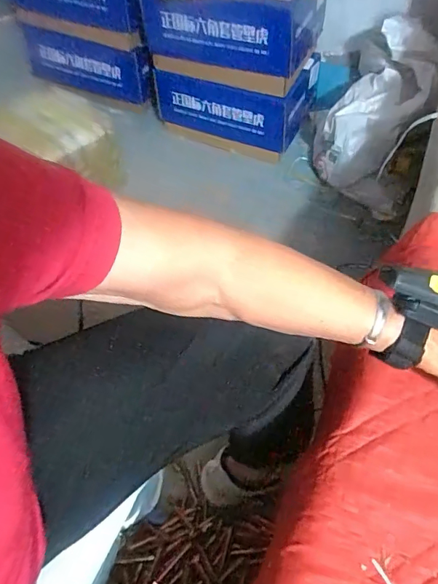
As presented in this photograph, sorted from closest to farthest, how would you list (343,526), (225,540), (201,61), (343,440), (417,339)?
(417,339), (343,526), (343,440), (225,540), (201,61)

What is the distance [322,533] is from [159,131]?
4.068 ft

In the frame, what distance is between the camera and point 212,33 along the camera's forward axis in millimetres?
1005

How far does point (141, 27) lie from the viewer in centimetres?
111.2

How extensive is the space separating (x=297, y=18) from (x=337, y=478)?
110.7cm

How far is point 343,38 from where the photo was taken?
127.6 centimetres

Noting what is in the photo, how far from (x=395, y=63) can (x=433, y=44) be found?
0.094 m

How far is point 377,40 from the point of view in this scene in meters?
1.130

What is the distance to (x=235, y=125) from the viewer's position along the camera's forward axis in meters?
1.192

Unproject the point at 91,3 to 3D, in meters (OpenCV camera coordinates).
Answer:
(-0.334, -0.772, 1.143)

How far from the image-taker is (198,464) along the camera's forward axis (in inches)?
31.24

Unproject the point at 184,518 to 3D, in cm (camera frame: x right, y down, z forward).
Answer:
(-4.9, 35.4, 73.7)

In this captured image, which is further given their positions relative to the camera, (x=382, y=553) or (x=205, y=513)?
(x=205, y=513)

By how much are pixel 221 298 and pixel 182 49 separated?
97.7cm

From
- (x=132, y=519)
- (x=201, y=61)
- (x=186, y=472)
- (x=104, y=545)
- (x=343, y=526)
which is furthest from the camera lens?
(x=201, y=61)

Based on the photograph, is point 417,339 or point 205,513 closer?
point 417,339

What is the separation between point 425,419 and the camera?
1.347ft

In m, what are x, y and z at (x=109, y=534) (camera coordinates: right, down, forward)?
(-0.113, 0.256, 0.508)

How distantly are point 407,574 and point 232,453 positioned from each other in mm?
361

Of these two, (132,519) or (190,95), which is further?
(190,95)

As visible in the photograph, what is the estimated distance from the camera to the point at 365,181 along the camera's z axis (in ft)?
3.645

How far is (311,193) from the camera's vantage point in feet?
3.938

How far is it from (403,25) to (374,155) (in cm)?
32.5
